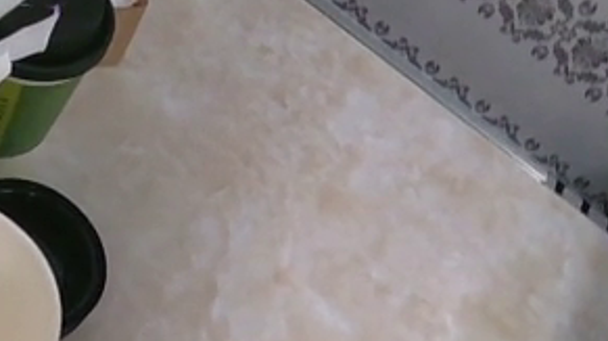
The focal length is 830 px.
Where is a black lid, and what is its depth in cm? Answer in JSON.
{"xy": [51, 218], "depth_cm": 45.3}
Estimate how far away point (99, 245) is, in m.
0.45
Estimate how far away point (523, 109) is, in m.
0.76
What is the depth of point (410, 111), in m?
0.67
